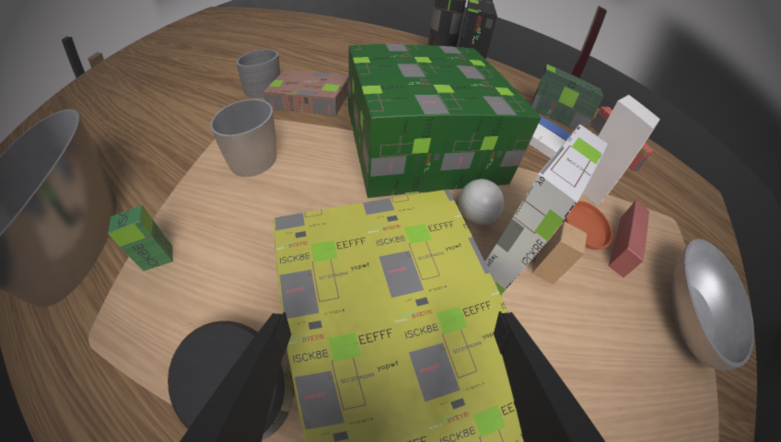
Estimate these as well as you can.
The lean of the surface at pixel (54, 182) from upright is 1 degree.
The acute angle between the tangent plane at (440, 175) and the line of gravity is 0 degrees.
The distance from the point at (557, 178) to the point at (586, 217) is 20.0 centimeters.
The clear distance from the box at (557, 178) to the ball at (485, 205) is 1.8 centimeters.
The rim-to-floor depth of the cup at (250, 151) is 5.6 centimeters.
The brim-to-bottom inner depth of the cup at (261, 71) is 4.8 centimeters.
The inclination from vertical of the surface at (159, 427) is 90 degrees.
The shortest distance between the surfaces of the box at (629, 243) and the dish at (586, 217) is 0.8 centimeters.
